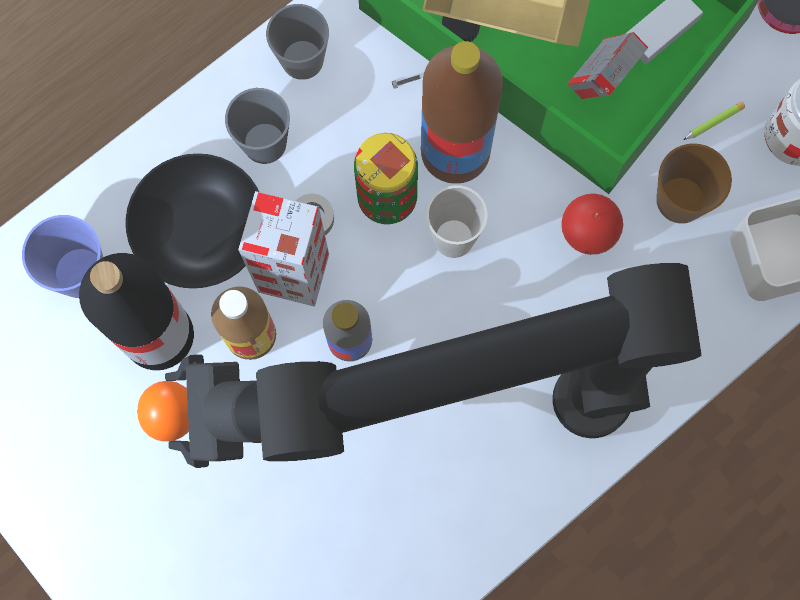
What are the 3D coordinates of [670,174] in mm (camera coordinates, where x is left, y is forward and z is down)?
(-334, 1741, -155)

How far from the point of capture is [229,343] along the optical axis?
5.349ft

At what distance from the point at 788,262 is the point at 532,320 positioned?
0.64 meters

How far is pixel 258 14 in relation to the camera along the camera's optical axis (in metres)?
2.52

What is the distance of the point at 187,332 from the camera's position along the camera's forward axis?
167.6 centimetres

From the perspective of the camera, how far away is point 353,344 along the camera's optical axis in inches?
63.70

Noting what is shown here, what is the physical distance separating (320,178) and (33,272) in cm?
36.9

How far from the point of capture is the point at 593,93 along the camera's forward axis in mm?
1743

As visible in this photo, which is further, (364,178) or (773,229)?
(773,229)

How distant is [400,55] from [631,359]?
0.74 metres

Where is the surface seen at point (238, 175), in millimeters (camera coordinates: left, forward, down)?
(199, 1737, -153)

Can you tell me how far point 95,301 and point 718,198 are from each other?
0.74 metres

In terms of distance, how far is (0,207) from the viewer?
2.43 metres

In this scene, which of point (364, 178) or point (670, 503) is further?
point (670, 503)

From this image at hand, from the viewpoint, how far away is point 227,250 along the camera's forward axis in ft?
5.72

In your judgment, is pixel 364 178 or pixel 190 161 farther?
pixel 190 161

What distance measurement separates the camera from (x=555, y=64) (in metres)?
1.79
